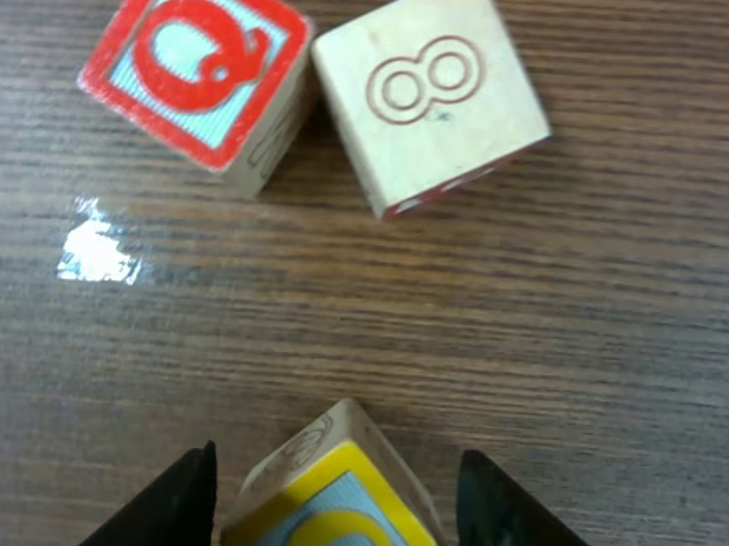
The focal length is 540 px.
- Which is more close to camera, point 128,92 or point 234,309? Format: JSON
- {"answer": "point 128,92"}
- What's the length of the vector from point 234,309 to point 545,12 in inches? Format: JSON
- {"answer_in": 3.7}
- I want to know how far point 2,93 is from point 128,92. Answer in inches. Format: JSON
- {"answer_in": 2.0}
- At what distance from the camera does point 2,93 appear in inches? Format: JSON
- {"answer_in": 4.5}
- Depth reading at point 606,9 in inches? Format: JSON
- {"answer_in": 4.6}
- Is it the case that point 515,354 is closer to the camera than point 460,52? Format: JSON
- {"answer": false}
